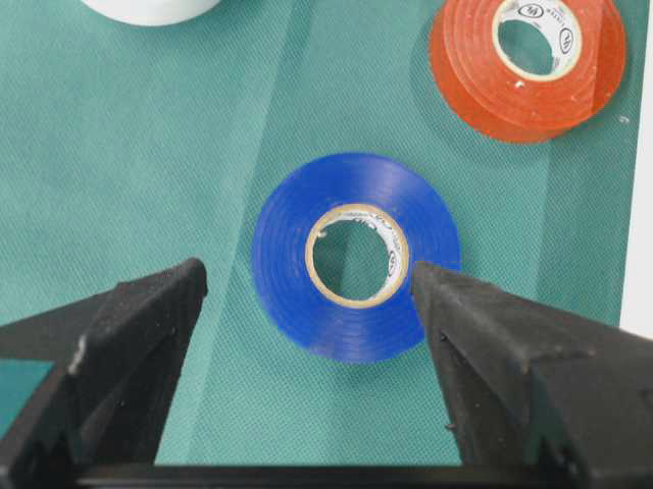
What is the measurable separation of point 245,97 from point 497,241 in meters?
0.113

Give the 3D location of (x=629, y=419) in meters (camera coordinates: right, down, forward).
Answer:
(0.036, 0.020, 0.079)

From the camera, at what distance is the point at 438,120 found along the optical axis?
263 millimetres

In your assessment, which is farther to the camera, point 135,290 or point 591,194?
point 591,194

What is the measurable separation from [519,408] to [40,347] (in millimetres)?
70

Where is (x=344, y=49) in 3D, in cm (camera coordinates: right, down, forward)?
(0.8, -8.1, 26.2)

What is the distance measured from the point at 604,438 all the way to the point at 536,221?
194 mm

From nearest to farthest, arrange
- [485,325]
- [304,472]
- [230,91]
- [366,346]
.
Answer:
[304,472] → [485,325] → [366,346] → [230,91]

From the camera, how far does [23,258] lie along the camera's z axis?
23.3 cm

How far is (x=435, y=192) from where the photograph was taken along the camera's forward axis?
0.240 m

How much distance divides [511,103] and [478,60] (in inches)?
0.80

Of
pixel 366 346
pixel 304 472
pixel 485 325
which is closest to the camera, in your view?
pixel 304 472

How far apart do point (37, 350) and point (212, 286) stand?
15.0 centimetres

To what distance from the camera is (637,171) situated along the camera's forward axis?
0.228 meters

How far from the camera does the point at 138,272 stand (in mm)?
238

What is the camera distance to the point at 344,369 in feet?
0.800

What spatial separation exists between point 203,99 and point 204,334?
89mm

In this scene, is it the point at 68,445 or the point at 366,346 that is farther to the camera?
the point at 366,346

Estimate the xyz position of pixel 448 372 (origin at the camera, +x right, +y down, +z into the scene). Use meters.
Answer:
(0.025, 0.024, 0.134)

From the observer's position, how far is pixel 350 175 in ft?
0.773

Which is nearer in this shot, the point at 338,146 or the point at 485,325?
the point at 485,325

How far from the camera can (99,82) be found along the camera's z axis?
0.246 meters

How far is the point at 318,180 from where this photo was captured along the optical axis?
233 millimetres
